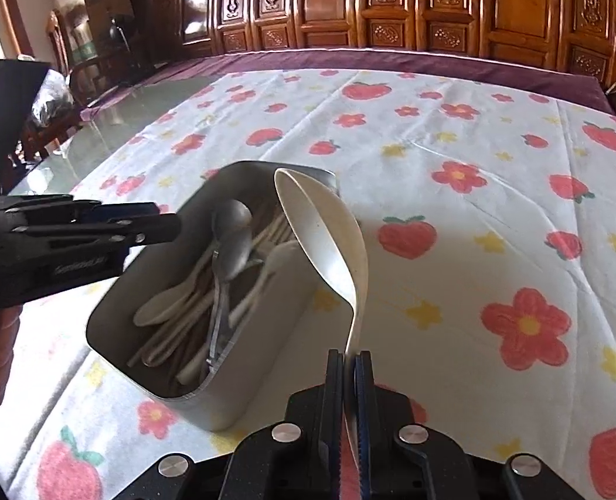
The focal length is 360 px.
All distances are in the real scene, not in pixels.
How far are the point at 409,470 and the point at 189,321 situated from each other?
0.750ft

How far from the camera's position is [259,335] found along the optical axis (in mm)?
204

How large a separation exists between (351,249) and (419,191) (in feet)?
0.713

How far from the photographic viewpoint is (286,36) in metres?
1.281

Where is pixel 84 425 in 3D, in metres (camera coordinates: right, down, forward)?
(-0.178, 0.130, 0.216)

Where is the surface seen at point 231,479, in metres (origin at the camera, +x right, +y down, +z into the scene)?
(-0.016, 0.044, 0.058)

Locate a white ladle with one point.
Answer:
[322, 236]

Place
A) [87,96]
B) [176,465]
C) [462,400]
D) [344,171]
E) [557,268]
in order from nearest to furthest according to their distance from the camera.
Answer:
[176,465]
[462,400]
[557,268]
[344,171]
[87,96]

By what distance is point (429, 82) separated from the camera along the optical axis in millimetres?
534

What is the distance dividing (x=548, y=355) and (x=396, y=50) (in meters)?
1.184

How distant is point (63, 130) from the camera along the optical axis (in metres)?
1.440

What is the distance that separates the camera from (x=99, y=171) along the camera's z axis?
0.527m

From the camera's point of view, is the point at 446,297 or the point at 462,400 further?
the point at 446,297

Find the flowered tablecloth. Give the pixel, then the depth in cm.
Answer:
(556, 230), 26.4 cm

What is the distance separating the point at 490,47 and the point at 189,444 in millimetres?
1259

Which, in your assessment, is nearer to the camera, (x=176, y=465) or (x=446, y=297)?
(x=176, y=465)

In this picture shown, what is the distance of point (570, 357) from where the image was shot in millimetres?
186

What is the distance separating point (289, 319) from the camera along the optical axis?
236 mm

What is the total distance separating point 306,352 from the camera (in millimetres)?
234

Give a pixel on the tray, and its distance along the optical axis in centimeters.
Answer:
[257, 353], 20.7 centimeters
